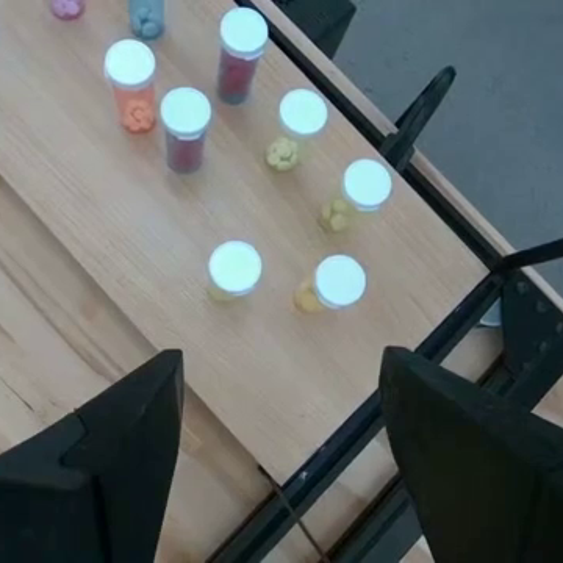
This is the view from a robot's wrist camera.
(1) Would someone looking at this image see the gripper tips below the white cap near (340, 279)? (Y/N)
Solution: Y.
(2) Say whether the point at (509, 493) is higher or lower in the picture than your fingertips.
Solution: Lower.
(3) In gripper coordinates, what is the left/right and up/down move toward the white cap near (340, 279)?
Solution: 4.2 cm to the right / 3.3 cm down.
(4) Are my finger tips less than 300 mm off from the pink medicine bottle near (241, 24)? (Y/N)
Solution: Y.
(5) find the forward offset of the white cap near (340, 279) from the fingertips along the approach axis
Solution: 14.8 cm.
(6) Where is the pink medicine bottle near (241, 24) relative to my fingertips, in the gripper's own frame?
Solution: 0.8 cm to the left / 9.1 cm up / 21.3 cm forward.
